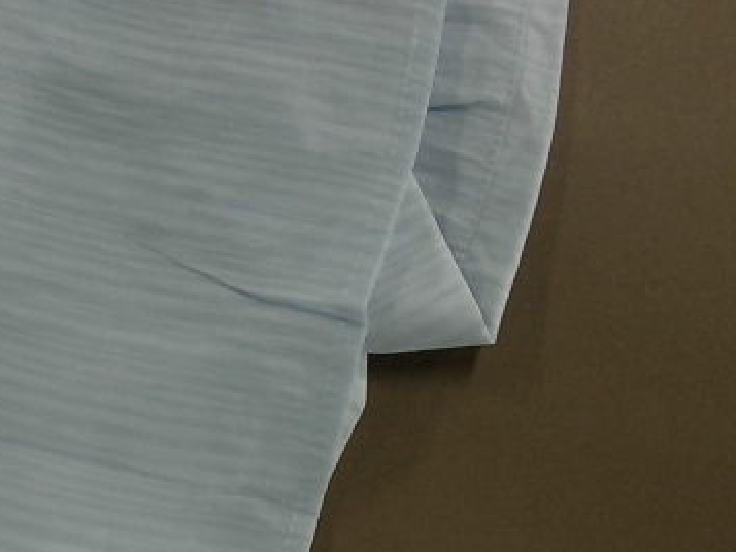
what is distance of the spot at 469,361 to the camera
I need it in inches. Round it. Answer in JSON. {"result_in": 10}
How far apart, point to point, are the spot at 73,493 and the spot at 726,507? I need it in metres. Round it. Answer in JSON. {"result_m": 0.17}
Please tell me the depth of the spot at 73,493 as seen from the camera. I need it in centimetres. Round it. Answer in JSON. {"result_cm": 26}
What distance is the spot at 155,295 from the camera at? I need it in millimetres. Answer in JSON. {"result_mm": 263}
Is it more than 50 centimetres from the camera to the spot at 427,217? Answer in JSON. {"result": false}
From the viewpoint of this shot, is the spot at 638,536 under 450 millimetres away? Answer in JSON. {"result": true}
